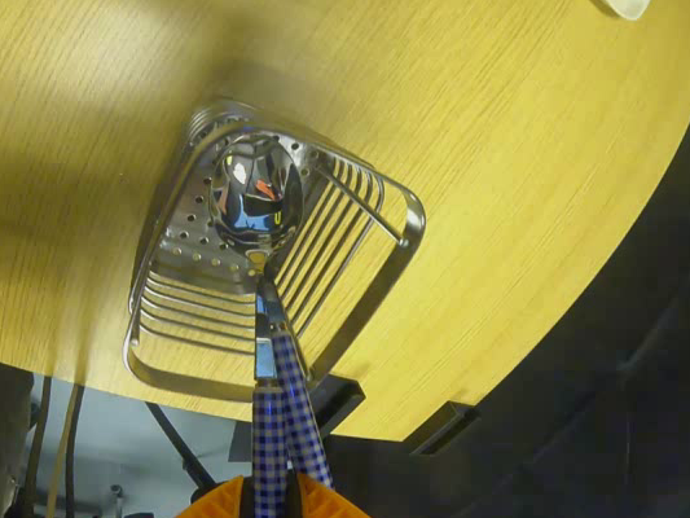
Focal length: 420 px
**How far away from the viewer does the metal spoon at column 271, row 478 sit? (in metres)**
roughly 0.114 metres

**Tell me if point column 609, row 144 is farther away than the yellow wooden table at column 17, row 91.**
yes

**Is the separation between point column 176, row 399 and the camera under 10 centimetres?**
no

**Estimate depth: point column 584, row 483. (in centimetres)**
roughly 59.0 centimetres

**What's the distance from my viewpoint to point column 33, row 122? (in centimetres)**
roughly 14.4 centimetres

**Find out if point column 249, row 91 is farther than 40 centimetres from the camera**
no

